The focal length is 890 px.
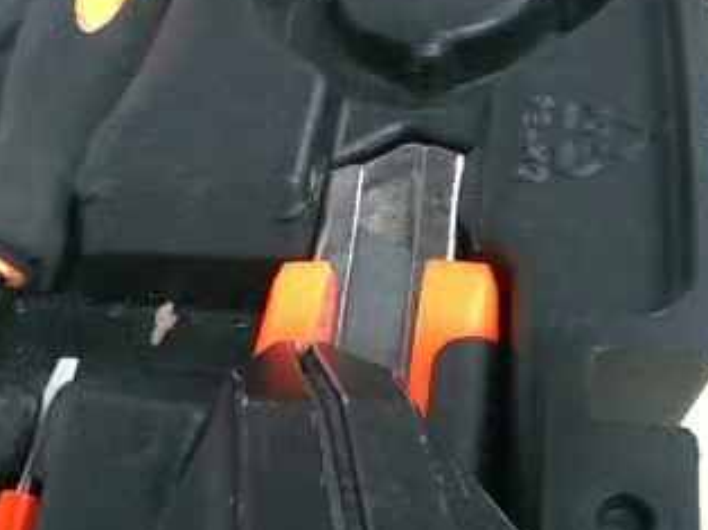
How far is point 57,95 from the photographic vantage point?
13.7cm

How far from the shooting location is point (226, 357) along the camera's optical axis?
0.124 m

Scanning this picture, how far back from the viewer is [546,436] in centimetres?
9.4

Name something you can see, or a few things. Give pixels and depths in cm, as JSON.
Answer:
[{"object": "orange-black utility knife", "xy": [393, 262], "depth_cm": 11.5}]

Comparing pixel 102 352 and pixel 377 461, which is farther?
pixel 102 352

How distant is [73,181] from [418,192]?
0.169 feet

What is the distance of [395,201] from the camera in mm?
120

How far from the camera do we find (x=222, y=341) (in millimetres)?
126

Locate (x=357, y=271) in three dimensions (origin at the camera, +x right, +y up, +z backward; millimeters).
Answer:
(0, -1, -115)

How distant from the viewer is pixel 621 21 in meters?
0.128

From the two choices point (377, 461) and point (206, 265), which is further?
point (206, 265)

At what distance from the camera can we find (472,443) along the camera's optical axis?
0.098 m

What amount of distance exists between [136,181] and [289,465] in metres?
0.068

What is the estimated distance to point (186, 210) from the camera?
0.124 meters

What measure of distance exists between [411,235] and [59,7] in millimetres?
76

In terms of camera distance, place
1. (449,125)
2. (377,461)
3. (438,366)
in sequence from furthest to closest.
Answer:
(449,125) → (438,366) → (377,461)

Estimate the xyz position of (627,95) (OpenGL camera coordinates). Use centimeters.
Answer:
(3.4, 2.1, -12.0)
